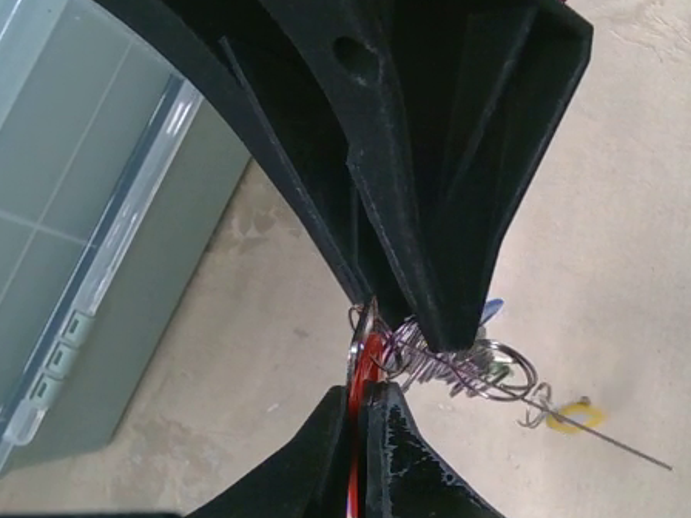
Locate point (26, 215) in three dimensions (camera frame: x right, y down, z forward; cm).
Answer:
(-16.4, -2.2, 35.9)

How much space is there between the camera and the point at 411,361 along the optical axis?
156 millimetres

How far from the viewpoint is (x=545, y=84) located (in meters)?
0.146

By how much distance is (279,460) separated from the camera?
9.9cm

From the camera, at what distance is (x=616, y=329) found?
0.383 m

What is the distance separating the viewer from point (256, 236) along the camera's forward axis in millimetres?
489

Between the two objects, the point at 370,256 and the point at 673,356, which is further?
the point at 673,356

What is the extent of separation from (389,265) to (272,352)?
0.319 metres

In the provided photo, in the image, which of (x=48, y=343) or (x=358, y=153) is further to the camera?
(x=48, y=343)

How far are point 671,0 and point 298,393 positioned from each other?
356mm

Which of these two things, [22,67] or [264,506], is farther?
[22,67]

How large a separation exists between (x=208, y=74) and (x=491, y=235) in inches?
2.84

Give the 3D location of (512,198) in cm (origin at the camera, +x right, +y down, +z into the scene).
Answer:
(4.0, -1.4, 15.3)

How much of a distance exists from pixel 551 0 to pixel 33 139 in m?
0.292

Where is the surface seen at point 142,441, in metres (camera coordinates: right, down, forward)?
(-0.145, 0.132, 0.485)

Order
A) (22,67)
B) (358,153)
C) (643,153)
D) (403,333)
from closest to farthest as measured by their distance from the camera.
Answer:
1. (358,153)
2. (403,333)
3. (22,67)
4. (643,153)

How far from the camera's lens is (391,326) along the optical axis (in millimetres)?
151

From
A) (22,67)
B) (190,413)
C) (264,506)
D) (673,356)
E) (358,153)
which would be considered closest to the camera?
(264,506)

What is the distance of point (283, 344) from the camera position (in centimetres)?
46.2

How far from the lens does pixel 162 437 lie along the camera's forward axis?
48.0 cm

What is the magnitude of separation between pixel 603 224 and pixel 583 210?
15 millimetres

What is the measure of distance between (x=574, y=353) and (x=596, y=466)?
0.219ft

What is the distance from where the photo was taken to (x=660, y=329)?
37.4 cm
